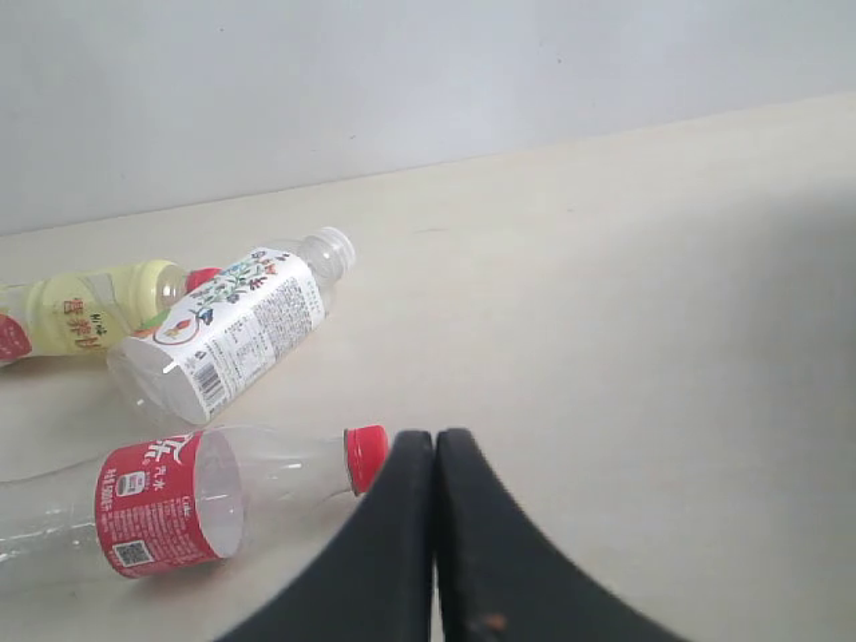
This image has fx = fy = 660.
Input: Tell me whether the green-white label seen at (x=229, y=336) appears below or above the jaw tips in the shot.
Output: The green-white label seen at (x=229, y=336) appears above the jaw tips in the shot.
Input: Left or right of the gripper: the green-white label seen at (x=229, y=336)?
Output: left
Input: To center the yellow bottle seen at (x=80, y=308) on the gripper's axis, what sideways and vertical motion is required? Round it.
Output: Go 23 cm left and 9 cm down.
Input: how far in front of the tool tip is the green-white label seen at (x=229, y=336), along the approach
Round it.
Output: 25 cm ahead.
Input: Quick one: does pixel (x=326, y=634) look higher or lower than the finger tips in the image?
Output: In the image, pixel (x=326, y=634) appears lower than the finger tips.
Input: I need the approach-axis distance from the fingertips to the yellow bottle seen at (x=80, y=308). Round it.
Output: Roughly 31 cm.
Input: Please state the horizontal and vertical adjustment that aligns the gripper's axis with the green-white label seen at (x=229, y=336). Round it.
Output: Move 11 cm left and 8 cm down.
